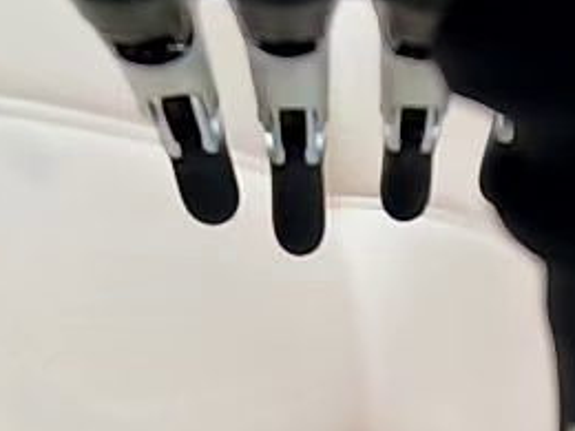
> Is point (74, 135) in excess of 42 centimeters from the lens?
Nope
> Distance from point (65, 122) to point (410, 306)? Give it in cm.
~25.2 centimeters
> Which one is closer to the lens, point (410, 306) or point (326, 425), in this image?
Point (326, 425)
> Is point (553, 255) nearer the camera than point (65, 122), or is it the reverse?
Point (553, 255)
